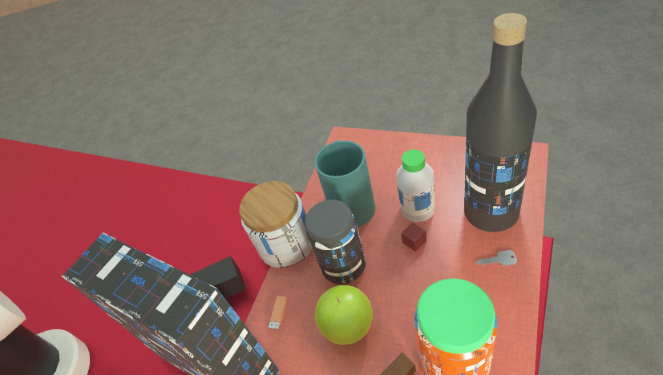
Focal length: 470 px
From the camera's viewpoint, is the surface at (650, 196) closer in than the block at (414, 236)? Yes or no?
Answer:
no
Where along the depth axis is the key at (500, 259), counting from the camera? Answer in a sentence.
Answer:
I'd estimate 0.622m.
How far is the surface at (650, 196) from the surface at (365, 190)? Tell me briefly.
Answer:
Best guess: 1.186m.
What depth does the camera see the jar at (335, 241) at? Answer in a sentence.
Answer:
It's 0.569m away.
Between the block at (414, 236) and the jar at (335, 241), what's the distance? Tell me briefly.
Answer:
0.133m or so.
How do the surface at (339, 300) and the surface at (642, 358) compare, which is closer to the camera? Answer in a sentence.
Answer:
The surface at (339, 300) is the nearer one.
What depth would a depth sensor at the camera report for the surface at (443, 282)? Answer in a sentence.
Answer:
I'd estimate 0.473m.
